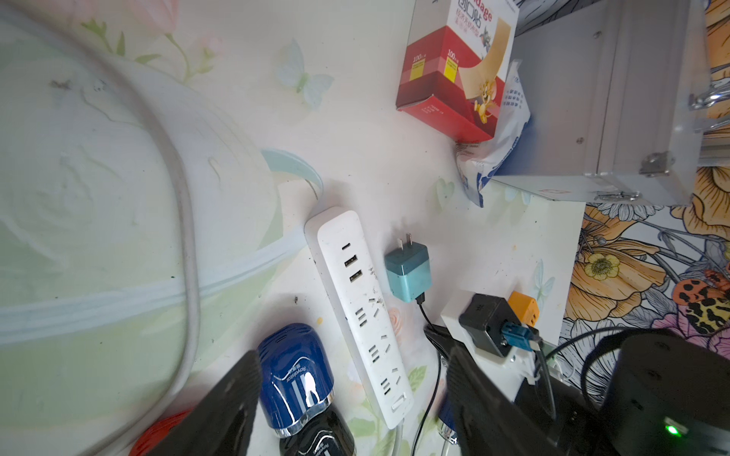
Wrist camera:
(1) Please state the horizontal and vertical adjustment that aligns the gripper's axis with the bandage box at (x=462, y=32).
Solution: Right by 0.093 m, up by 0.125 m.
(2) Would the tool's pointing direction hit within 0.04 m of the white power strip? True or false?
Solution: True.
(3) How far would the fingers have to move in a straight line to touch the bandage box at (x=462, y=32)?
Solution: 0.260 m.
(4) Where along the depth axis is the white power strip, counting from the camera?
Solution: 0.199 m.
